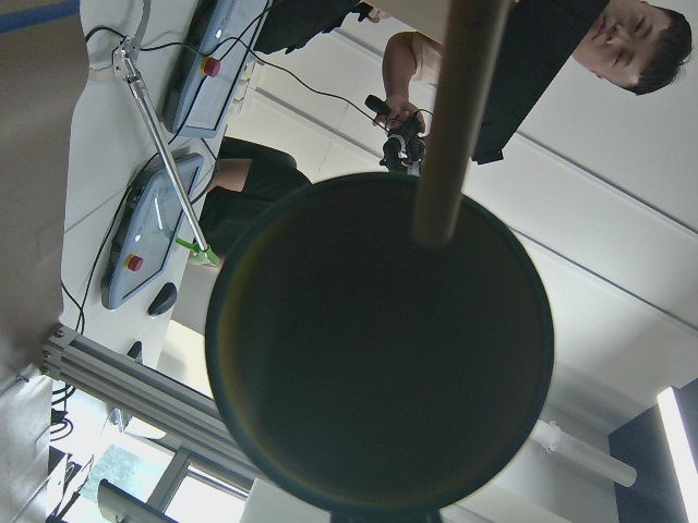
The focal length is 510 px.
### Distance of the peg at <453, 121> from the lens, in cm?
The camera is 9.9 cm from the peg at <453, 121>.

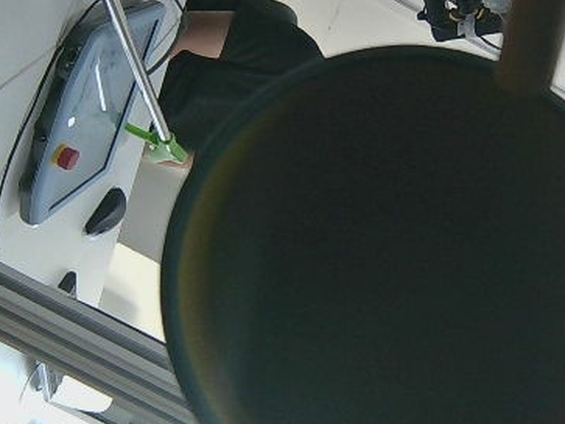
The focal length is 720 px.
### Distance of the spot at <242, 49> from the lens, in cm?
The camera is 168.5 cm from the spot at <242, 49>.

